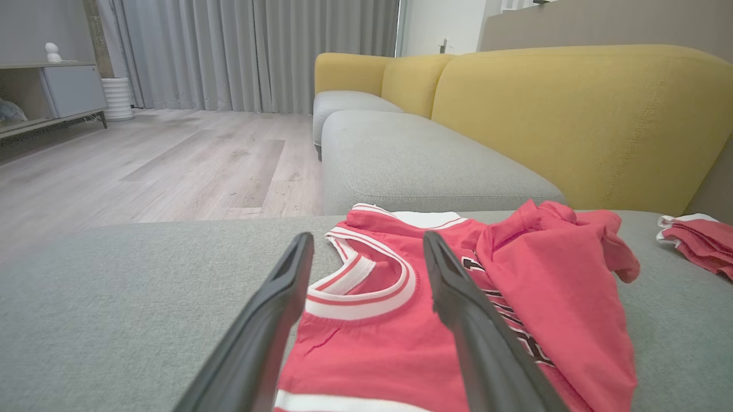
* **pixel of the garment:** [372, 355]
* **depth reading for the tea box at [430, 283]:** can't see any tea box
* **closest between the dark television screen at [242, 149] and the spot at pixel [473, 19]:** not in this picture
